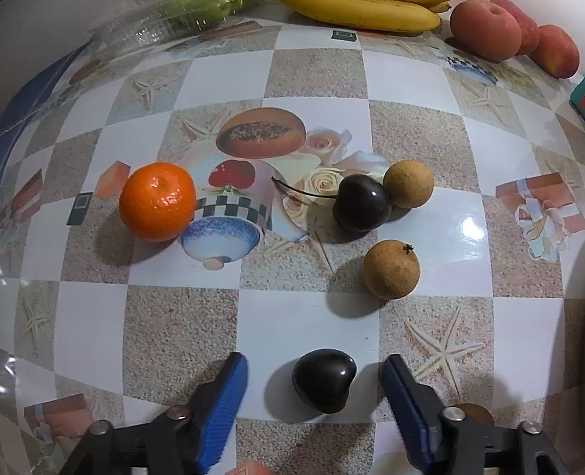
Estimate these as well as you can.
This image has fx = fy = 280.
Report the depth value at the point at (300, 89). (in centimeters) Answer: Roughly 17.1 cm.
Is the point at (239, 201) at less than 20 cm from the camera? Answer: Yes.
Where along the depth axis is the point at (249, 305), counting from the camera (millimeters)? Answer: 129 mm.
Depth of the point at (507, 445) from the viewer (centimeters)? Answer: 4.5 cm or so.
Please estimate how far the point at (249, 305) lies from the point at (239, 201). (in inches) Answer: It's about 2.2 in.
